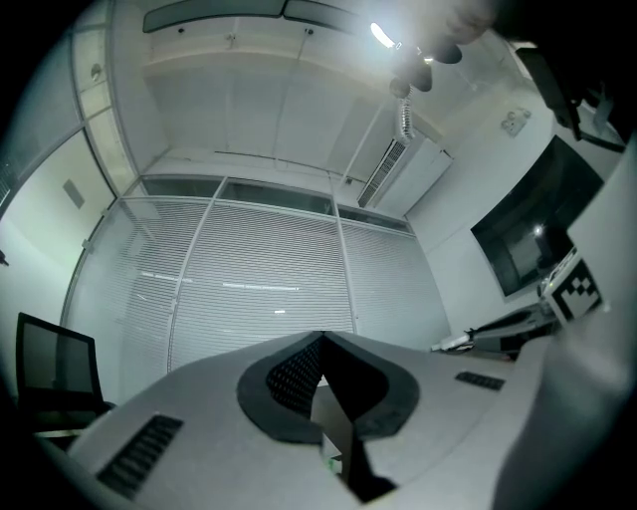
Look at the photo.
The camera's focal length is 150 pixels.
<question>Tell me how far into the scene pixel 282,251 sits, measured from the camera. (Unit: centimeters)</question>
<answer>Roughly 120.5 centimeters.</answer>
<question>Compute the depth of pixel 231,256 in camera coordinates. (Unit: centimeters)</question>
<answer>Depth: 103.1 centimeters.</answer>
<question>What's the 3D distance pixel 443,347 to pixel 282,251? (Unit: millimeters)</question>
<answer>Just about 1661 millimeters.</answer>
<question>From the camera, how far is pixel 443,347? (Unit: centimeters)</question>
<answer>Roughly 100.4 centimeters from the viewpoint.</answer>
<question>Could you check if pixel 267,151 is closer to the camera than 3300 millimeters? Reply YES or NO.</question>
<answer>YES</answer>
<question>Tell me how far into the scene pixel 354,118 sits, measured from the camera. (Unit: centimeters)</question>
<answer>146.5 centimeters, roughly.</answer>
